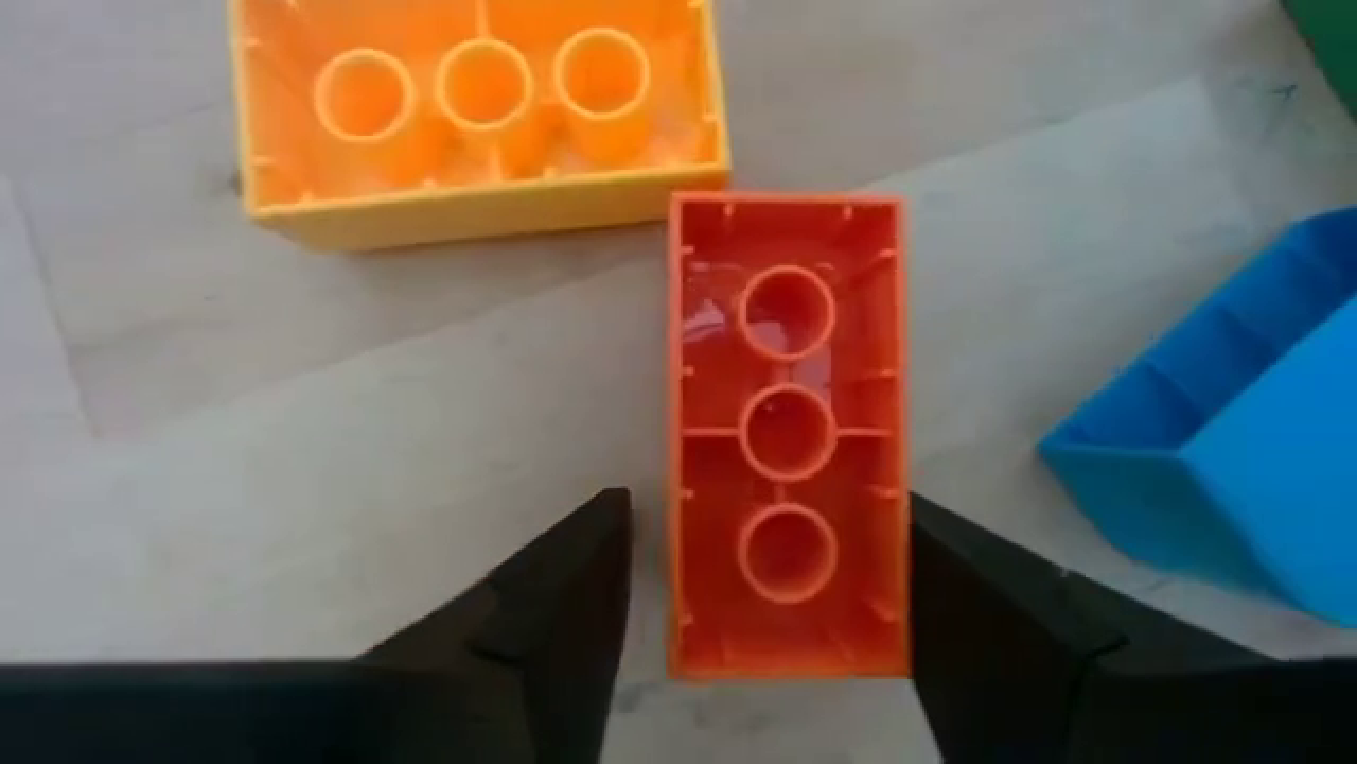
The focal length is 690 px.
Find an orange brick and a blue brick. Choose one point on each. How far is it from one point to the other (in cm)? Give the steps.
Orange brick: pixel (787, 489), depth ≈ 8.8 cm
Blue brick: pixel (1230, 457), depth ≈ 8.4 cm
Difference in the image plane ≈ 5.5 cm
Depth difference = 8.8 − 8.4 = 0.4 cm
Distance = √(difference in the image plane² + depth difference²) = √(5.5² + 0.4²) = 5.5 cm
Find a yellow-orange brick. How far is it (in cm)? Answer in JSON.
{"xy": [484, 107], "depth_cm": 8.9}
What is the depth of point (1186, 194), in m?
0.119
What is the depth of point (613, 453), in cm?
11.4
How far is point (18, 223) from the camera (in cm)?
11.1
